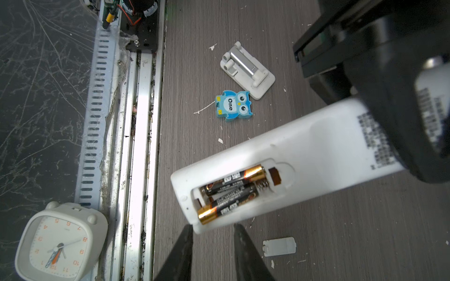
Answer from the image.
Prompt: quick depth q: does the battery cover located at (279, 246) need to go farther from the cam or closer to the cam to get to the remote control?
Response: closer

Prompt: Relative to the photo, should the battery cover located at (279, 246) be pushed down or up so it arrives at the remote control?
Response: up

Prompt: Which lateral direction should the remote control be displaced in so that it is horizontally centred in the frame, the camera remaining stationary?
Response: left

